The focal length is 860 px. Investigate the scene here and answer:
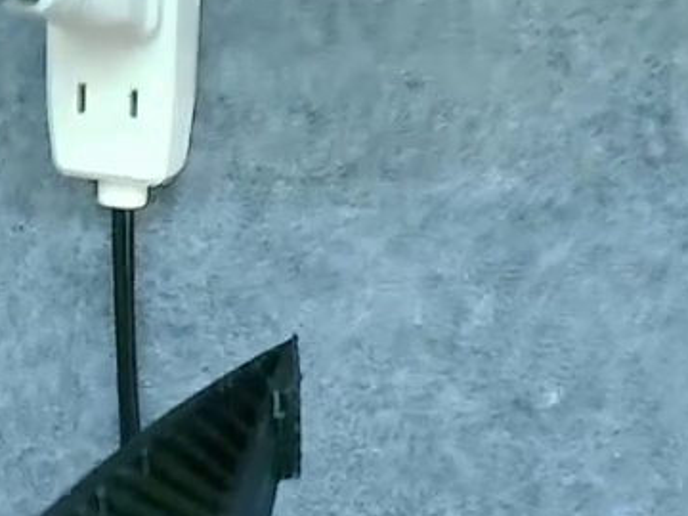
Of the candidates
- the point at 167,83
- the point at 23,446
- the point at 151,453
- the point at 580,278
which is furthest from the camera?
the point at 23,446

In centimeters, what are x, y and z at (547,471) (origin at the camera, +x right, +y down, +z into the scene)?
(5.2, 5.5, 22.3)

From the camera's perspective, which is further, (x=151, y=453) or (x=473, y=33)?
(x=473, y=33)

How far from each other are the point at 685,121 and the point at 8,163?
16.1cm

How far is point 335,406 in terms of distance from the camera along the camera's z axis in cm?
22.4

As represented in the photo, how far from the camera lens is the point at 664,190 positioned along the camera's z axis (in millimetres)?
199

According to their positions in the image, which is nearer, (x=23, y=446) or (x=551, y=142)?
(x=551, y=142)

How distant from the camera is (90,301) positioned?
224mm

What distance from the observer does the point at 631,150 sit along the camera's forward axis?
19.7 centimetres

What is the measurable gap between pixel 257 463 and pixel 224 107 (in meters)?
0.11

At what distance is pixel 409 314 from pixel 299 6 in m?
0.08

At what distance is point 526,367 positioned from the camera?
21.5cm

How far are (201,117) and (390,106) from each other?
4.5cm

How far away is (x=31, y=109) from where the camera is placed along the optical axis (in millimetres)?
209

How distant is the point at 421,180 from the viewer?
0.20 metres

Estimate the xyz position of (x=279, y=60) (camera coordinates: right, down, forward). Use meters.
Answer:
(-0.015, -0.046, 0.199)

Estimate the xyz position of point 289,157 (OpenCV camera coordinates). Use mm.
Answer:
(-13, -24, 205)

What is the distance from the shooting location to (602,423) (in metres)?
0.22

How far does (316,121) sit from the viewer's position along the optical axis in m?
0.20

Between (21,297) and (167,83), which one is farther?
(21,297)

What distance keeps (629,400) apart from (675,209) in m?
0.05

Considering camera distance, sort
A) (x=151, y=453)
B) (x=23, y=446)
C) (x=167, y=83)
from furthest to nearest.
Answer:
(x=23, y=446) → (x=167, y=83) → (x=151, y=453)

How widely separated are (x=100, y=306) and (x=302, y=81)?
0.261 ft
